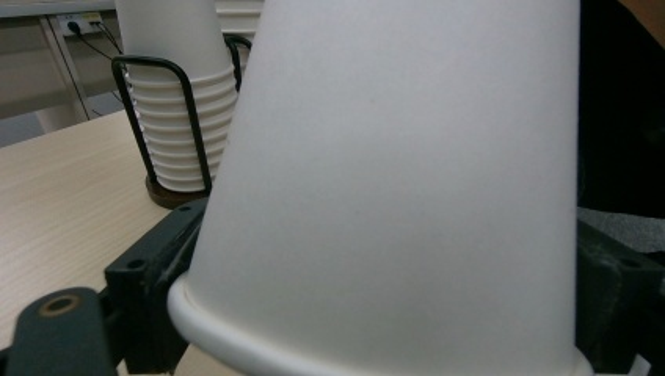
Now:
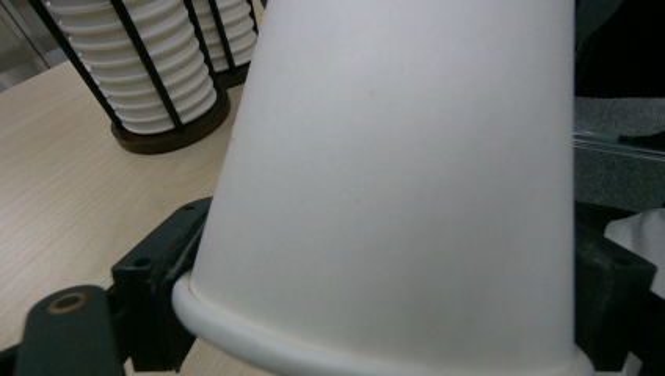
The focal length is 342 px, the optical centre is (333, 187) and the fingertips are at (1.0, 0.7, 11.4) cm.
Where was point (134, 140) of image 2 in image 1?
[164, 195]
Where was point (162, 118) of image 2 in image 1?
[195, 179]
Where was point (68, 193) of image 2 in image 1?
[94, 235]
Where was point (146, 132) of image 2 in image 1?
[178, 190]
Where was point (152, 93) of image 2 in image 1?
[193, 157]
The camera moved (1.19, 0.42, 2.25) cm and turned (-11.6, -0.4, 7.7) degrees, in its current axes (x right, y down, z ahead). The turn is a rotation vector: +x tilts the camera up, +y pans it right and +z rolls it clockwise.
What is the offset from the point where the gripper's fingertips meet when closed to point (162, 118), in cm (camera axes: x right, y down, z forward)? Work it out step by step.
Same point in image 1: (195, 179)
Lens distortion: small
With the camera's turn undone = (195, 179) rotated by (11.6, 0.4, -7.7) degrees = (191, 128)
Parallax in x = 191 - 162 = 29 px
Pixels from centre = 191 - 333 = -142 px
Depth = (focal length * move right - pixels from centre * move ahead) / parallax = (342 * 1.19 - (-142) * 2.25) / 29 = (406.98 - (-319.5)) / 29 = 726.48 / 29 = 25.1 cm
Right of the camera = (x - centre x) * depth / focal length = (162 - 333) * 25.1 / 342 = -12.6 cm
Down from the camera = (y - centre y) * depth / focal length = (118 - 187) * 25.1 / 342 = -5.1 cm
From the fingertips = (right, down, depth) - fingertips = (-12.6, -5.1, 25.1) - (1.0, 0.7, 11.4) = (-13.6, -5.8, 13.7) cm
If I closed now, would that point be between the fingertips? no
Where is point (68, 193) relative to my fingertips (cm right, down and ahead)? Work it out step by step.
Same point in image 1: (94, 235)
Lens distortion: small
With the camera's turn undone = (94, 235) rotated by (11.6, 0.4, -7.7) degrees = (105, 196)
Parallax in x = 105 - 68 = 37 px
Pixels from centre = 105 - 333 = -228 px
Depth = (focal length * move right - pixels from centre * move ahead) / parallax = (342 * 1.19 - (-228) * 2.25) / 37 = (406.98 - (-513)) / 37 = 919.98 / 37 = 24.9 cm
Right of the camera ~ -19.5 cm
Down from the camera ~ 0.4 cm
From the fingertips = (right, down, depth) - fingertips = (-19.5, 0.4, 24.9) - (1.0, 0.7, 11.4) = (-20.5, -0.3, 13.5) cm
If I closed now, would that point be between the fingertips? no
